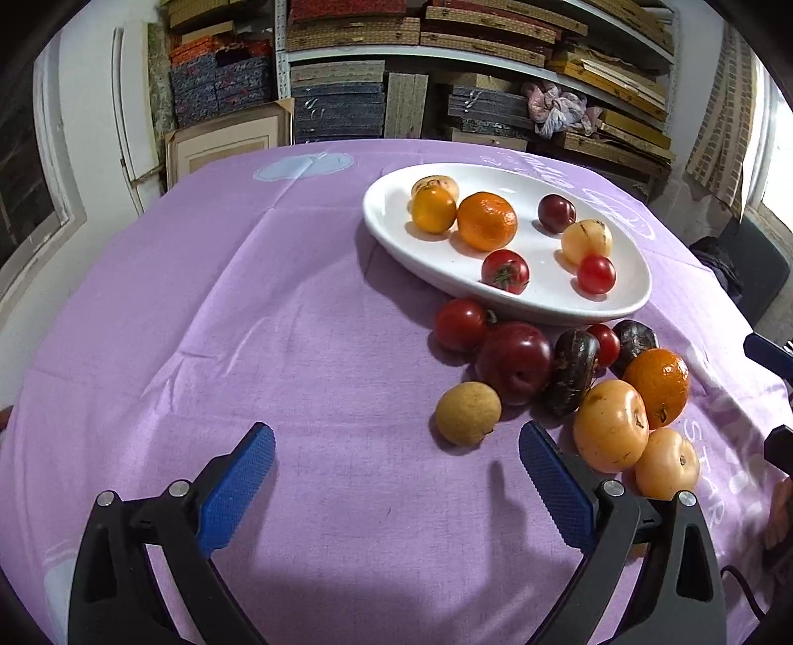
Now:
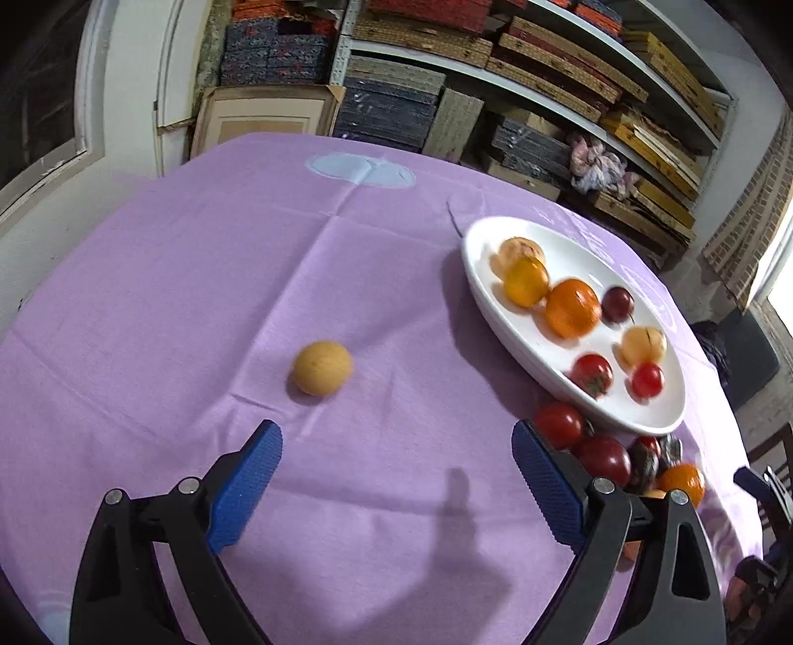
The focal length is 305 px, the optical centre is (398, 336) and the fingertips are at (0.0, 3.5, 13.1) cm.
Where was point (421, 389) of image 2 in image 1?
[325, 317]
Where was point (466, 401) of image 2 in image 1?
[369, 320]
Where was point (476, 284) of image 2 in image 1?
[371, 222]
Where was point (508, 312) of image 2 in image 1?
[415, 240]
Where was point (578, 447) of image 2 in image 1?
[481, 337]
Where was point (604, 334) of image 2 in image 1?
[544, 243]
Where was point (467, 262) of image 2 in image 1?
[364, 207]
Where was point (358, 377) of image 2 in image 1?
[271, 316]
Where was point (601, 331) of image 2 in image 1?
[540, 240]
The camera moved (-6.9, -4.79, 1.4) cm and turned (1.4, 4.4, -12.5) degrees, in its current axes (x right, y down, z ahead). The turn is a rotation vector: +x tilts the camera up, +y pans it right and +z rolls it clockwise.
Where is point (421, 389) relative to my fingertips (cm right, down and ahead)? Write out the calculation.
In image 1: (325, 317)
Lens distortion: small
Corrected for the turn = (325, 317) rotated by (-1.4, -4.4, 12.5) degrees = (305, 306)
Parallax in x = 305 - 421 = -116 px
Pixels from centre = 305 - 398 = -93 px
Depth = (focal length * move right - pixels from centre * move ahead) / parallax = (305 * (-6.9) - (-93) * 1.4) / (-116) = (-2104.5 - (-130.2)) / (-116) = -1974.3 / (-116) = 17.0 cm
Right of the camera = (x - centre x) * depth / focal length = (421 - 398) * 17.0 / 305 = 1.3 cm
Down from the camera = (y - centre y) * depth / focal length = (389 - 336) * 17.0 / 305 = 3.0 cm
From the fingertips = (right, down, depth) - fingertips = (1.3, 3.0, 17.0) - (0.0, 3.5, 13.1) = (1.3, -0.5, 3.9) cm
If I closed now, would that point be between the fingertips? no
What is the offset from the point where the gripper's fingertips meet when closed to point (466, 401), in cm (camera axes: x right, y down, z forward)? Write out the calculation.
In image 1: (369, 320)
Lens distortion: small
Corrected for the turn = (369, 320) rotated by (-1.4, -4.4, 12.5) degrees = (349, 319)
Parallax in x = 349 - 466 = -117 px
Pixels from centre = 349 - 398 = -49 px
Depth = (focal length * move right - pixels from centre * move ahead) / parallax = (305 * (-6.9) - (-49) * 1.4) / (-117) = (-2104.5 - (-68.6)) / (-117) = -2035.9 / (-117) = 17.4 cm
Right of the camera ~ 4.0 cm
Down from the camera ~ 3.8 cm
From the fingertips = (right, down, depth) - fingertips = (4.0, 3.8, 17.4) - (0.0, 3.5, 13.1) = (4.0, 0.3, 4.3) cm
If I closed now, would that point be between the fingertips? no
